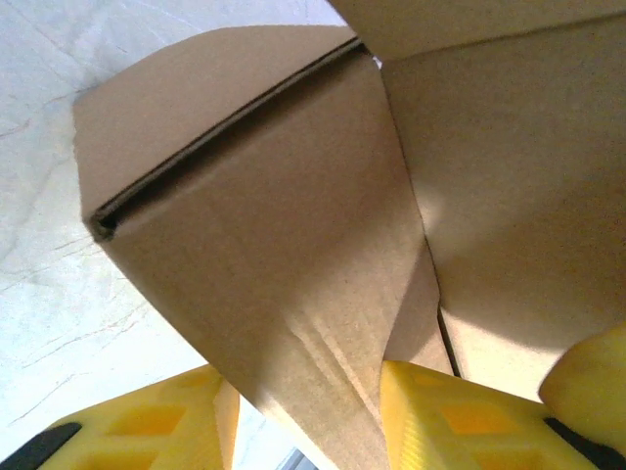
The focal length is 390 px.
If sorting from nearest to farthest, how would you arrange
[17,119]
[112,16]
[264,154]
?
[264,154] → [17,119] → [112,16]

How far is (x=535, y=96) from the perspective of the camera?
5.4cm

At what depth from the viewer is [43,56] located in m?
0.15

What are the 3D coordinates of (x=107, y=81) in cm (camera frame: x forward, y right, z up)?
(16.9, -8.9, 6.9)

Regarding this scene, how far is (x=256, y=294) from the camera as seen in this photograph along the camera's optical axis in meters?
0.07

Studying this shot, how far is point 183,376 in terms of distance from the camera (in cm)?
8.1

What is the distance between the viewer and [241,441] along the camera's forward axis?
0.841 feet

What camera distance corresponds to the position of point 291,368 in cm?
7.8

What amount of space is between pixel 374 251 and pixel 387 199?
11 mm

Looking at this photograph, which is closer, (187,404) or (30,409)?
(187,404)

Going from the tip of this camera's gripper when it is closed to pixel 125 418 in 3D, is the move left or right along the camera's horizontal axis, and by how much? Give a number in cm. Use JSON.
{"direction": "left", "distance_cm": 3.3}

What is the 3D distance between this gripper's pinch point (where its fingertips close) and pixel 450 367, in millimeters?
51

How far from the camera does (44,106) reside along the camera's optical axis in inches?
6.12

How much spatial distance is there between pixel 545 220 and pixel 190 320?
0.205 ft

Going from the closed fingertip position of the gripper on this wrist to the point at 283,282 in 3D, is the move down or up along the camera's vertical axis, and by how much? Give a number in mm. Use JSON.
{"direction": "up", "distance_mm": 27}

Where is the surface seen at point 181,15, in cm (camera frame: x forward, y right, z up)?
(20.6, -6.8, 12.0)

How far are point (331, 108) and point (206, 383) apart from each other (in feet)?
0.19

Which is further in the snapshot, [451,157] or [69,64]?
[69,64]

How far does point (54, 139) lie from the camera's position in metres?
0.16

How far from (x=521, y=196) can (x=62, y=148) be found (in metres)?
0.17

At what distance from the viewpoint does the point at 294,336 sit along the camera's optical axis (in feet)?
0.25

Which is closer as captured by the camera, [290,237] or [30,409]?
[290,237]

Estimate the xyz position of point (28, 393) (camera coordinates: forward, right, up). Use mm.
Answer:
(155, -114, -64)

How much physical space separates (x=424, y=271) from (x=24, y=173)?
0.16 meters

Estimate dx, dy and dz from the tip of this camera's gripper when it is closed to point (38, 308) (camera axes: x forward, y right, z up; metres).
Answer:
(0.064, -0.112, 0.005)

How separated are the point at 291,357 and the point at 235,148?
0.04 metres

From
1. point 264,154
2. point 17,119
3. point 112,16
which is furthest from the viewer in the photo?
point 112,16
